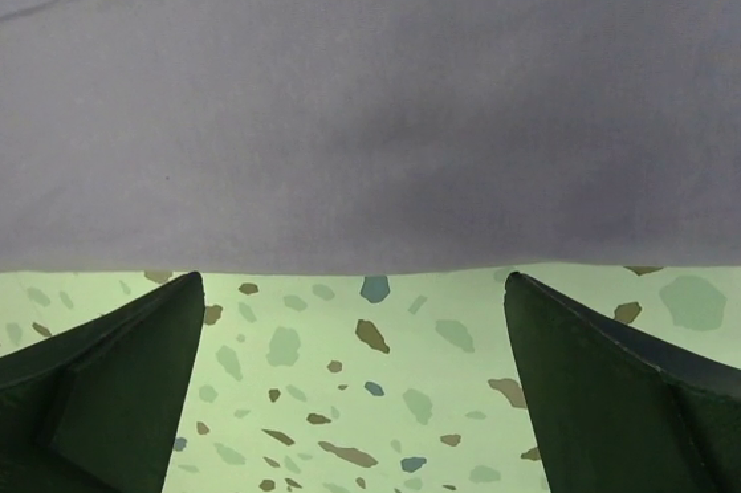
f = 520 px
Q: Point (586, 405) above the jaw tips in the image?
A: No.
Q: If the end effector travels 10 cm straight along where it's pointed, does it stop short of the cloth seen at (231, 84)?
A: No.
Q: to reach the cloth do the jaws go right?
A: No.
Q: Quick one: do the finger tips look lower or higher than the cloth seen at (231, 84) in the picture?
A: Lower.
